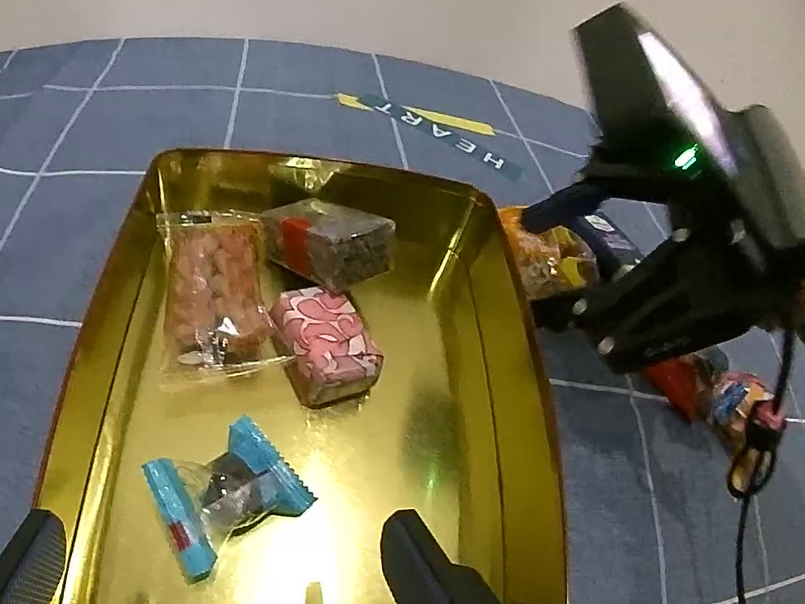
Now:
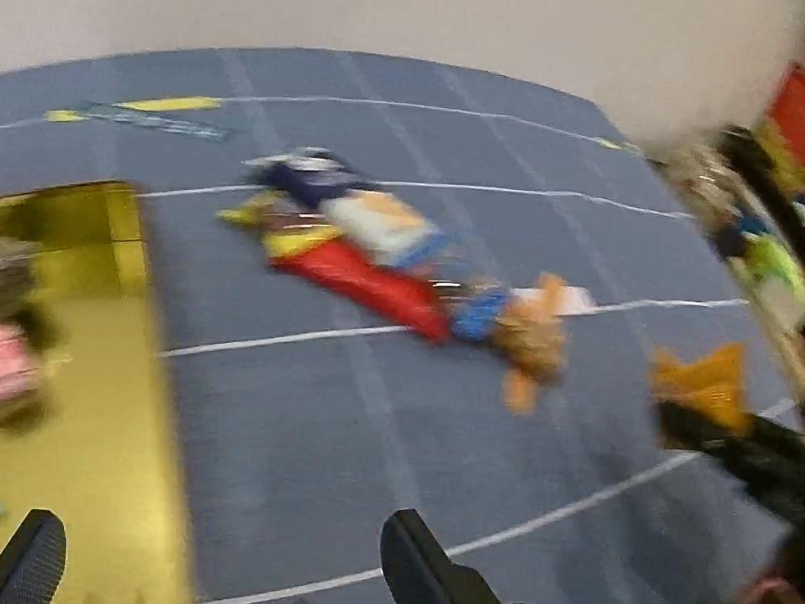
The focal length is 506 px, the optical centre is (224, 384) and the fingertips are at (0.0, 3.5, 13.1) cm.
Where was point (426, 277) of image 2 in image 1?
[706, 358]
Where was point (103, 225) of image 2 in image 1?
[432, 225]
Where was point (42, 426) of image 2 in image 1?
[360, 419]
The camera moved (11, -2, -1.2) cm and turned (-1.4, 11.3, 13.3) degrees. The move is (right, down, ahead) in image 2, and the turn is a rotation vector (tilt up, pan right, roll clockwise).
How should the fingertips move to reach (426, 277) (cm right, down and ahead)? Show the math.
Same point in image 1: (706, 358)
Lens distortion: too large to triangulate
Depth by eye ~ 26.3 cm
Right of the camera ~ 11.3 cm
Down from the camera ~ -6.0 cm
From the fingertips = (right, down, depth) - fingertips = (11.3, -6.0, 26.3) - (0.0, 3.5, 13.1) = (11.3, -9.5, 13.2) cm
Between the fingers? no
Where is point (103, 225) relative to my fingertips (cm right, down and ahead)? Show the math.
Same point in image 1: (432, 225)
Lens distortion: too large to triangulate
Depth by eye ~ 27.9 cm
Right of the camera ~ -7.1 cm
Down from the camera ~ -9.3 cm
From the fingertips = (right, down, depth) - fingertips = (-7.1, -9.3, 27.9) - (0.0, 3.5, 13.1) = (-7.1, -12.8, 14.8) cm
Between the fingers? no
